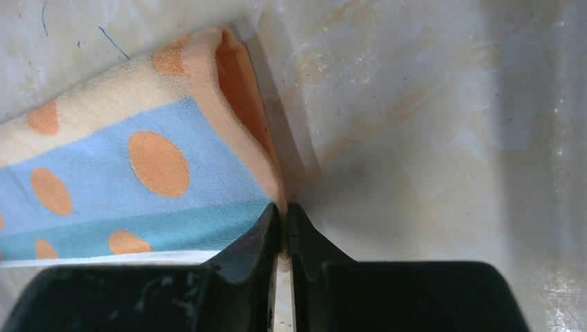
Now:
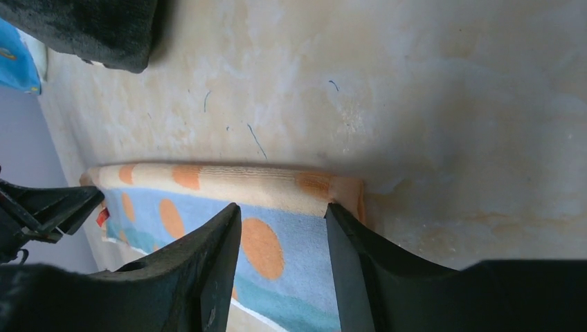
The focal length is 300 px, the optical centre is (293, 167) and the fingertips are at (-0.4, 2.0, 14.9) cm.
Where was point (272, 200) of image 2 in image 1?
[135, 100]
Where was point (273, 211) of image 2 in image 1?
[143, 113]
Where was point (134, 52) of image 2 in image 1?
out of view
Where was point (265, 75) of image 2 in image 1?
out of view
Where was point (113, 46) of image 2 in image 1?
out of view
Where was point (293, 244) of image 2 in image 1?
[183, 137]
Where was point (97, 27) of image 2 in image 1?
out of view
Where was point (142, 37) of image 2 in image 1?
out of view
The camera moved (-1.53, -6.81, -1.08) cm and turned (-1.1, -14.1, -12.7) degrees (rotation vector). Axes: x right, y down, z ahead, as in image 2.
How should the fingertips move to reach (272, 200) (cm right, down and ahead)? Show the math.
In image 1: (135, 100)
Lens distortion: small
With the camera's turn undone = (135, 100) rotated by (1.1, 14.1, 12.7) degrees = (236, 77)
Shift in y = 77 - 200 = -123 px
Pixels from centre = 77 - 167 = -90 px
Depth = (focal length * move down - pixels from centre * move ahead) / shift = (300 * (-6.81) - (-90) * (-1.08)) / (-123) = (-2043 - 97.2) / (-123) = -2140.2 / (-123) = 17.4 cm
Right of the camera = (x - centre x) * depth / focal length = (272 - 293) * 17.4 / 300 = -1.2 cm
Down from the camera = (y - centre y) * depth / focal length = (200 - 167) * 17.4 / 300 = 1.9 cm
From the fingertips = (right, down, depth) - fingertips = (-1.2, 1.9, 17.4) - (-0.4, 2.0, 14.9) = (-0.8, -0.1, 2.5) cm
Between the fingers? no
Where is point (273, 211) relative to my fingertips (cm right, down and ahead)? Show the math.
In image 1: (143, 113)
Lens distortion: small
With the camera's turn undone = (143, 113) rotated by (1.1, 14.1, 12.7) degrees = (240, 90)
Shift in y = 90 - 211 = -121 px
Pixels from centre = 90 - 167 = -77 px
Depth = (focal length * move down - pixels from centre * move ahead) / shift = (300 * (-6.81) - (-77) * (-1.08)) / (-121) = (-2043 - 83.16) / (-121) = -2126.16 / (-121) = 17.6 cm
Right of the camera = (x - centre x) * depth / focal length = (273 - 293) * 17.6 / 300 = -1.2 cm
Down from the camera = (y - centre y) * depth / focal length = (211 - 167) * 17.6 / 300 = 2.6 cm
From the fingertips = (right, down, depth) - fingertips = (-1.2, 2.6, 17.6) - (-0.4, 2.0, 14.9) = (-0.8, 0.6, 2.7) cm
Between the fingers? no
